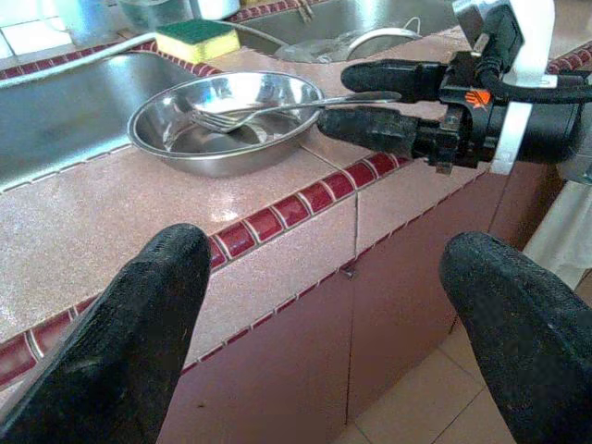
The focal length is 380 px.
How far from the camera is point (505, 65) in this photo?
0.174 metres

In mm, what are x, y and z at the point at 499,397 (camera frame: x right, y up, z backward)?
(40, -36, -74)

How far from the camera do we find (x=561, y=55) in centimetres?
38.0

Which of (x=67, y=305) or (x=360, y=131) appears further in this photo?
(x=360, y=131)

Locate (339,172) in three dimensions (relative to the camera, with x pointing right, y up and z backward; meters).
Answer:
(0.027, 0.031, -0.255)

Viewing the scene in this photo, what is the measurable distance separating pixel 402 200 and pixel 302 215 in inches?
3.84

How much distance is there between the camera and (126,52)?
0.537 m

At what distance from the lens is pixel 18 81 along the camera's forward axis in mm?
479

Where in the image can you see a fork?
(284,107)

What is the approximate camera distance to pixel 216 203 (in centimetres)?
23.9

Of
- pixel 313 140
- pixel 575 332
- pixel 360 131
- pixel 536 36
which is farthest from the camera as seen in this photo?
pixel 313 140

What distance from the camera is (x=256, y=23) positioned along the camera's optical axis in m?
0.648

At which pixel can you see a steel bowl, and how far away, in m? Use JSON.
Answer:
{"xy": [222, 163], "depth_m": 0.239}

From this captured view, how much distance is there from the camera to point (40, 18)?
539 millimetres

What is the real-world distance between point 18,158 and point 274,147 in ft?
1.550

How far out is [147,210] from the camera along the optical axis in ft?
0.779

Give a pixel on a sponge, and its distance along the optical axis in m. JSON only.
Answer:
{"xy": [195, 40], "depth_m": 0.443}

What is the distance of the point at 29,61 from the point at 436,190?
1.863 feet

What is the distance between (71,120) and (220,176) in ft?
1.360

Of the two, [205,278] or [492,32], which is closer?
[205,278]
